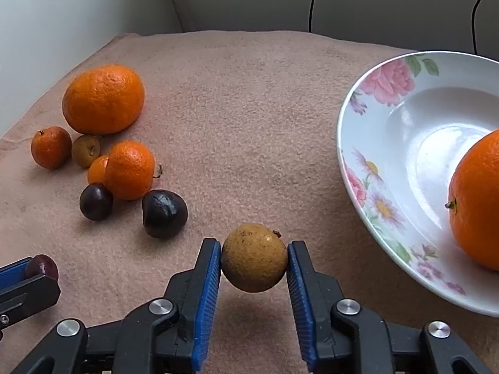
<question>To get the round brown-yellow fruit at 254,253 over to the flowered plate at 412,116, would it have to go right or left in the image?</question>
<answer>right</answer>
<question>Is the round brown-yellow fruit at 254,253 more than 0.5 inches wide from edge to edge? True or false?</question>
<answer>True.</answer>
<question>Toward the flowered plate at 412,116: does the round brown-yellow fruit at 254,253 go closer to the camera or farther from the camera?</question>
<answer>farther</answer>
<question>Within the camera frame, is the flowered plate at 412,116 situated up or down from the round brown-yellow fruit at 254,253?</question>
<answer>up</answer>
